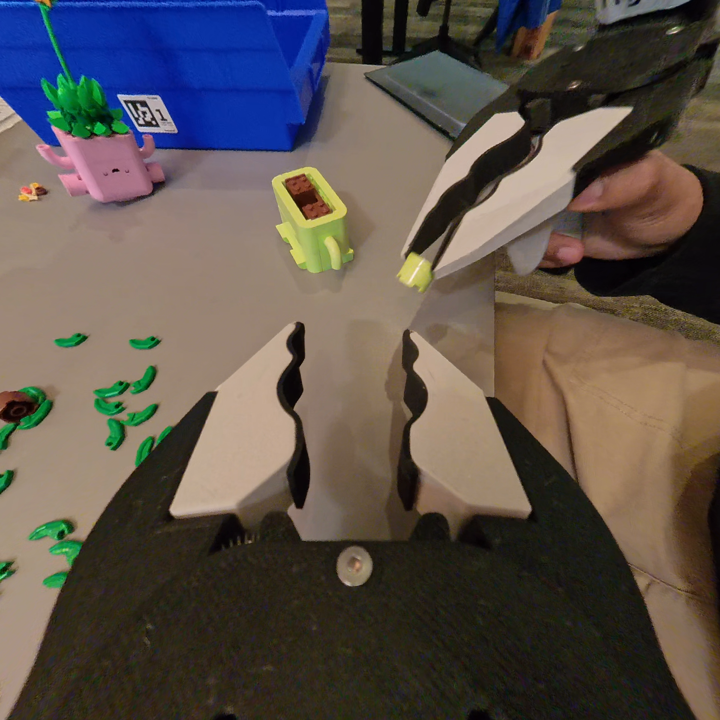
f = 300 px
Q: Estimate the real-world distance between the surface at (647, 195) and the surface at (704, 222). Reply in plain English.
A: distance from the surface at (647, 195) to the surface at (704, 222) is roughly 2.9in
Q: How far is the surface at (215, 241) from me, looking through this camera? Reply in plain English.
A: The range from the camera to the surface at (215, 241) is 9.8in.
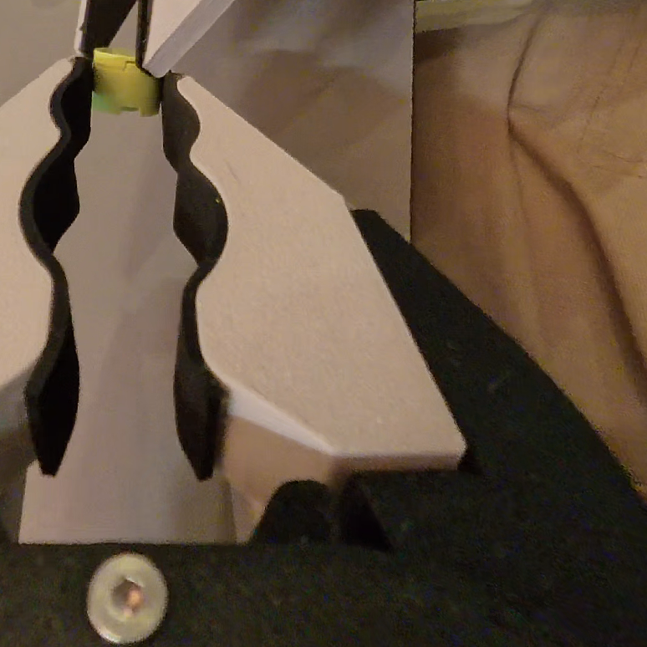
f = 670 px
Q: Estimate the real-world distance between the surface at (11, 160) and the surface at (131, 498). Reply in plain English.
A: distance from the surface at (11, 160) to the surface at (131, 498) is roughly 3.9in
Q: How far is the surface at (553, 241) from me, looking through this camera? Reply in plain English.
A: The range from the camera to the surface at (553, 241) is 10.1in.
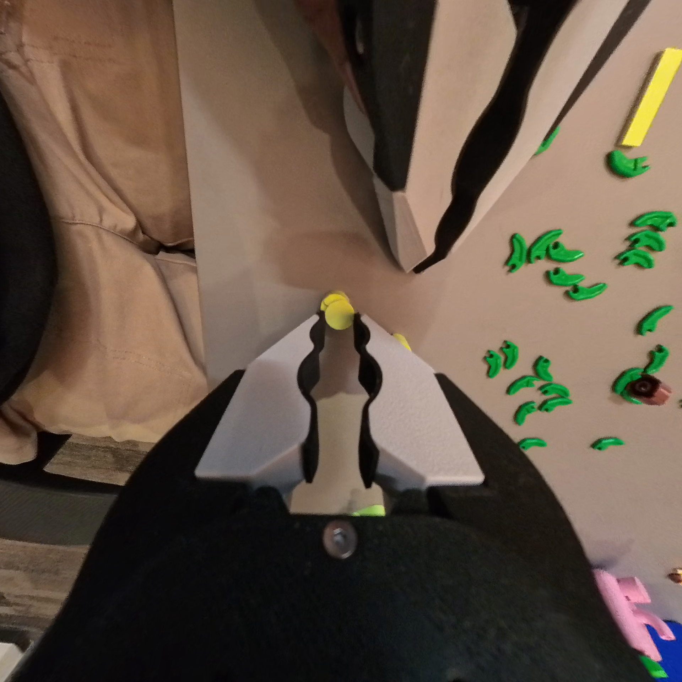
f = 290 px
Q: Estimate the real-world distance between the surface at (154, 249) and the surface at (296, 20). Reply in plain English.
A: distance from the surface at (154, 249) to the surface at (296, 20) is roughly 9.0in
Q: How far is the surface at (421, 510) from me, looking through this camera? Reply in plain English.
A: The range from the camera to the surface at (421, 510) is 2.3in.
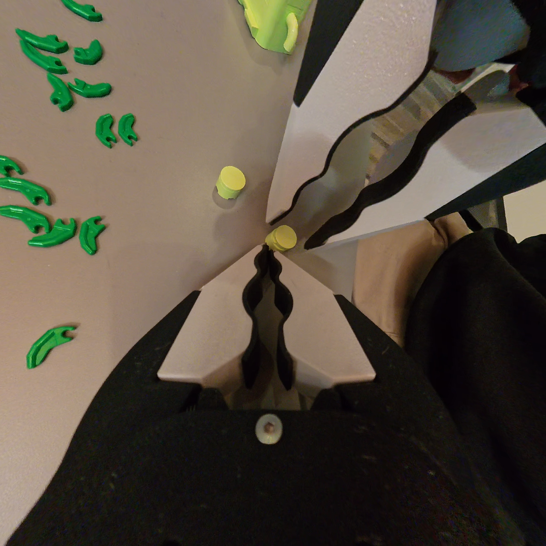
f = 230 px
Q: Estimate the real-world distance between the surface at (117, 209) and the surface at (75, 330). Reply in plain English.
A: distance from the surface at (117, 209) to the surface at (75, 330) is roughly 2.4in
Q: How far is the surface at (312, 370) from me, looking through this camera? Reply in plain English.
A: The range from the camera to the surface at (312, 370) is 2.6in.
